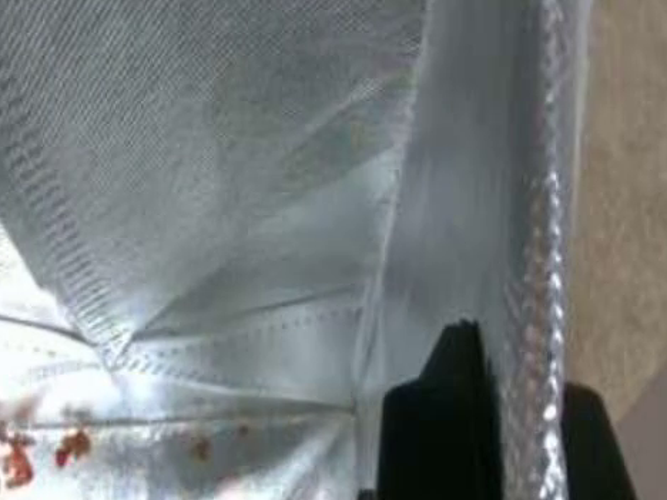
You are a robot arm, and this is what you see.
<question>How far does the camera sit from the bag near (x=164, y=114)? Answer in a sentence.</question>
<answer>The camera is 0.178m from the bag near (x=164, y=114).</answer>
<question>What distance separates the bag near (x=164, y=114) from pixel (x=664, y=19)? Tell me briefly.</question>
<answer>Close to 0.363m.</answer>
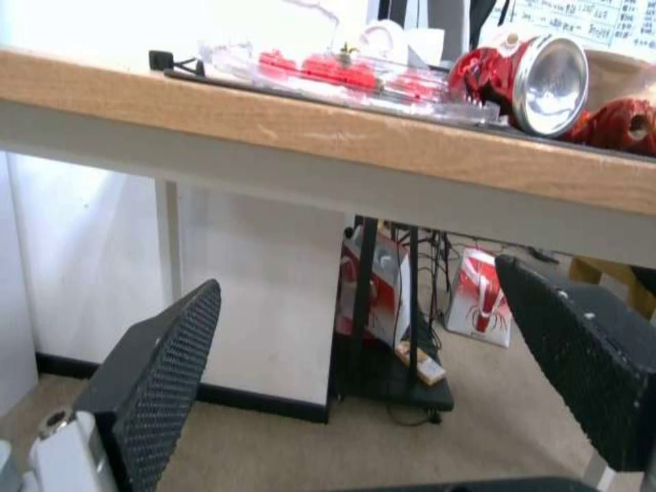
<question>How far does the camera sit from pixel (x=555, y=421)? Answer in a sentence.</question>
<answer>The camera is 1.187m from pixel (x=555, y=421).</answer>
<question>What distance separates pixel (x=78, y=355) from pixel (x=387, y=303)? Tell me briefly.</question>
<answer>Close to 0.976m.</answer>
